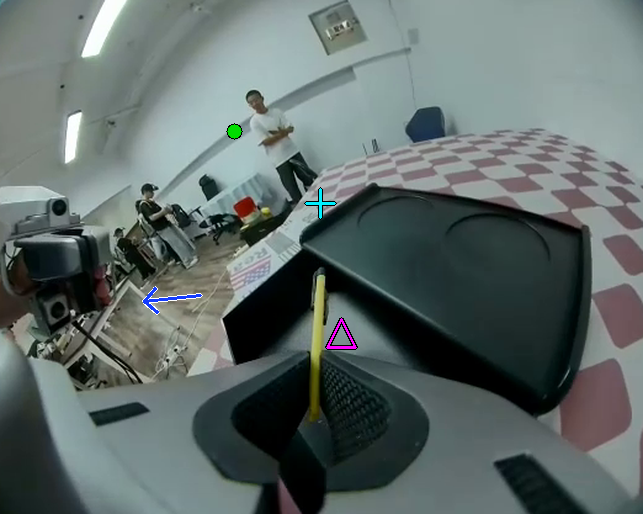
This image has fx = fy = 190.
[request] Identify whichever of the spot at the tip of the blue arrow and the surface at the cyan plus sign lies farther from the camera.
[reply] the spot at the tip of the blue arrow
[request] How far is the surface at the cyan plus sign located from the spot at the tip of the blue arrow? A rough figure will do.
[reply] 2.1 meters
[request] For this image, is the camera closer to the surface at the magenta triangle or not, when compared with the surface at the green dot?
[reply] yes
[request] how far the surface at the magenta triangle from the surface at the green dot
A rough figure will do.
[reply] 3.2 meters
